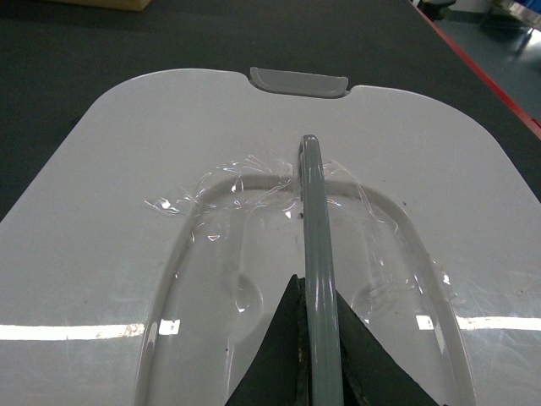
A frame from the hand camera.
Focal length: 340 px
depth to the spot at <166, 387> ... 3.8 inches.
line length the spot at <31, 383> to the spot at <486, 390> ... 5.1 inches.
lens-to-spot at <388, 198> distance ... 6.1 inches.
